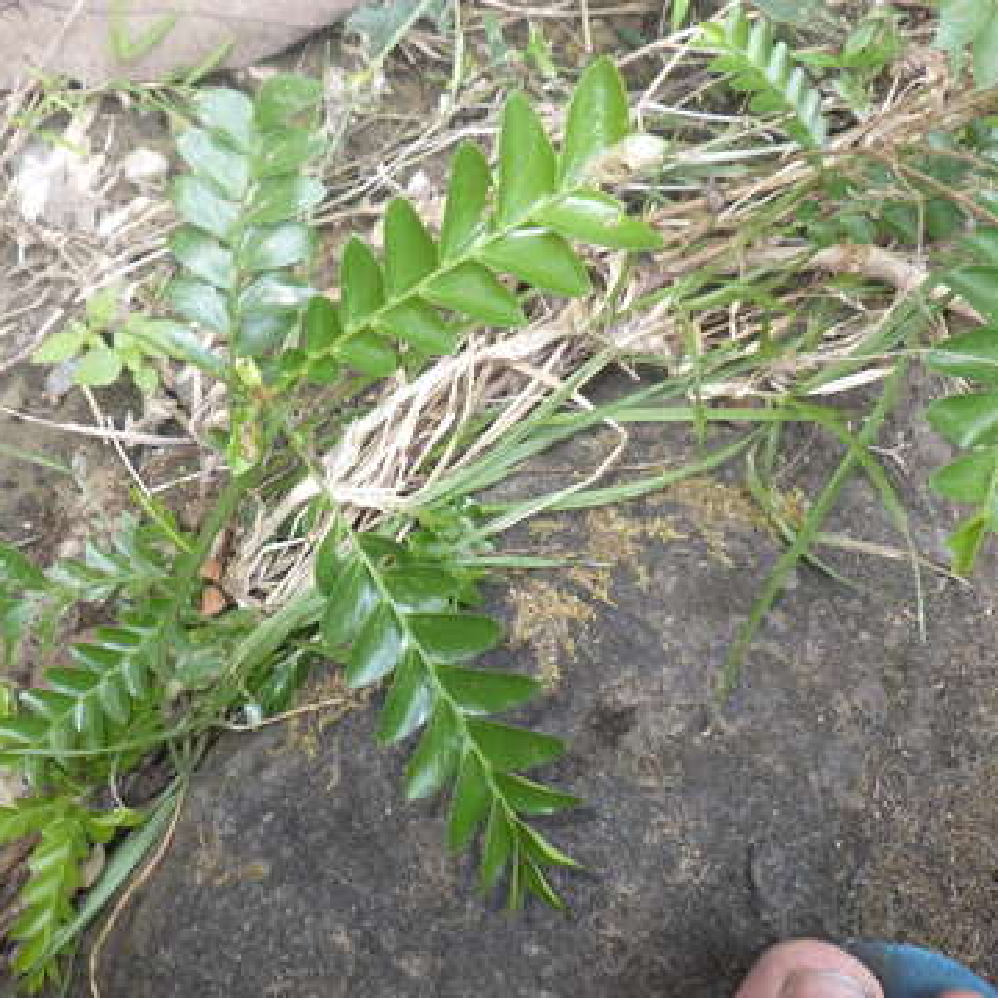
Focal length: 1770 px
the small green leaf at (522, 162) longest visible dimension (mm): 26
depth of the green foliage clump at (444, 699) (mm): 395
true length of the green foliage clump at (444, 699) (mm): 94
